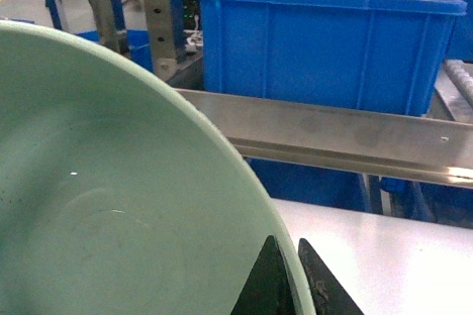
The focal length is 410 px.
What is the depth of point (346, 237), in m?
0.654
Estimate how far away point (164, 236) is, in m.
0.112
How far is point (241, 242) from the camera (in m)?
0.091
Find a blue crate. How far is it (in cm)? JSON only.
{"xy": [323, 32], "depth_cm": 55.3}
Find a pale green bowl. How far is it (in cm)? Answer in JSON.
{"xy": [72, 221], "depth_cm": 11.7}
